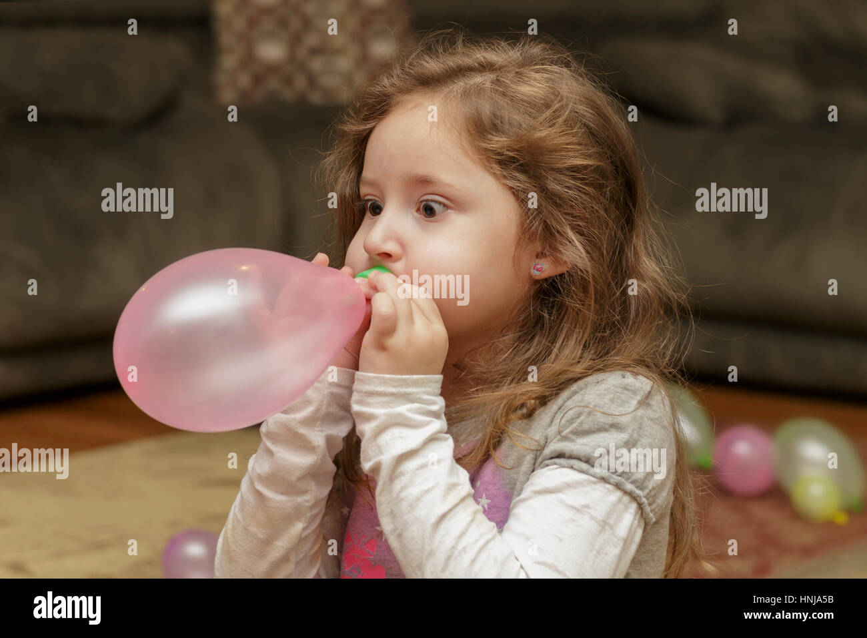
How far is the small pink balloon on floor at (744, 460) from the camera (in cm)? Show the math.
Endpoints: (743, 424), (743, 496)
Real span ≈ 7.1 cm
Apparent span = 496 − 424 = 72 px
Focal length ≈ 2270 px
Depth = focal length × real span / apparent span = 2270 × 7.1 / 72 = 223.8 cm
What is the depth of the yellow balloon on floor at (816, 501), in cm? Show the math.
Endpoints: (789, 497), (842, 497)
Real span ≈ 4.9 cm
Apparent span = 842 − 789 = 53 px
Depth = focal length × real span / apparent span = 2270 × 4.9 / 53 = 209.9 cm
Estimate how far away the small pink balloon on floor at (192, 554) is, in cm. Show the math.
Endpoints: (162, 554), (215, 554)
Real span ≈ 4.3 cm
Apparent span = 215 − 162 = 53 px
Depth = focal length × real span / apparent span = 2270 × 4.3 / 53 = 184.2 cm
